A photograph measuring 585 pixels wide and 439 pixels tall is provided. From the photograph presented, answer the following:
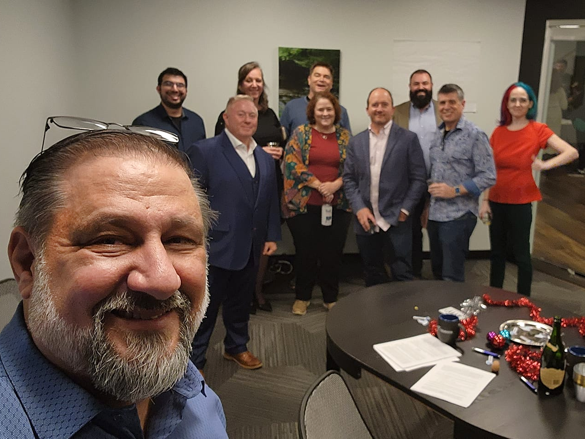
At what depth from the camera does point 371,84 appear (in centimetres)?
466

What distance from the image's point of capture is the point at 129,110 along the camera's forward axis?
4377 millimetres

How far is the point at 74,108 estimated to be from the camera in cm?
409

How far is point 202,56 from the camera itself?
14.4ft

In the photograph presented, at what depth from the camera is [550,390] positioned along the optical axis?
5.01 ft

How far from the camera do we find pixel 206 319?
2713mm

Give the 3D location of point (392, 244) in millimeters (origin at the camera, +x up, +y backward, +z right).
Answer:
(-182, -3474, 714)

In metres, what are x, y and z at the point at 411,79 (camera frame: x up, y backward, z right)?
(1.15, -3.99, 0.98)

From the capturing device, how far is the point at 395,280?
365 cm

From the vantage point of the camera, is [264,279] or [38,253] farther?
[264,279]

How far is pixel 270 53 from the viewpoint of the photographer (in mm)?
4468

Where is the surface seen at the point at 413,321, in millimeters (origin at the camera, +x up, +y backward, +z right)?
(-438, -2101, 523)

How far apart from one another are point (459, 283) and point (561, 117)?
114 inches

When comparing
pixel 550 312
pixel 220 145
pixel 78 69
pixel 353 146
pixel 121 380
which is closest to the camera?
pixel 121 380

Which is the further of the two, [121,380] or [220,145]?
[220,145]

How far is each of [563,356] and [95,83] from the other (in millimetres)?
4113

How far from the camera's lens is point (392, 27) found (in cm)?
463

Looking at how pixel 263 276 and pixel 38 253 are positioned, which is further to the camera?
pixel 263 276

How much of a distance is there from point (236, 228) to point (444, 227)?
4.84 ft

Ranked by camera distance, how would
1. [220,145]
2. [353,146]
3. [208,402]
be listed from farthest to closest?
1. [353,146]
2. [220,145]
3. [208,402]

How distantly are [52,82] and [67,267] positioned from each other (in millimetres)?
3286

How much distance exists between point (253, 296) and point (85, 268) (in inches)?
132

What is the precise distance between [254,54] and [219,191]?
2.26m
